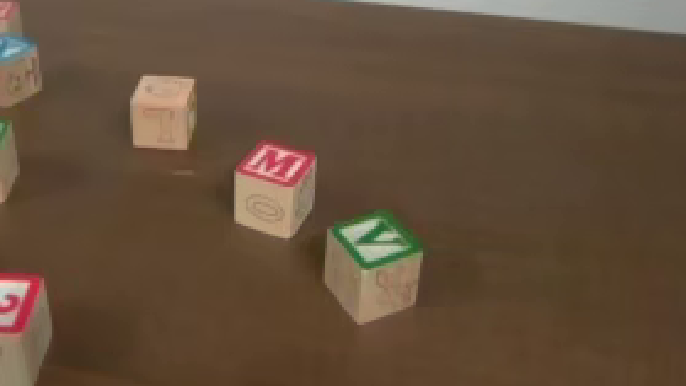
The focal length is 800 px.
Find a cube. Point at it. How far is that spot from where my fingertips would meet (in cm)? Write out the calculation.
Where the fingertips would meet: pixel (266, 372), depth ≈ 9.5 cm
Cube: pixel (370, 244), depth ≈ 33.1 cm
Forward = object depth - fingertip depth = 33.1 - 9.5 = 23.6 cm
Right of the fingertips ≈ 4.2 cm
Down from the fingertips ≈ 3.4 cm
Straight-line distance = sqrt(forward^2 + right^2 + down^2) = sqrt(23.6^2 + 4.2^2 + 3.4^2) = 24.2 cm
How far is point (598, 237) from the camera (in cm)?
38.6
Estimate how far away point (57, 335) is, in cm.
32.3
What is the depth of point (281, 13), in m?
0.605
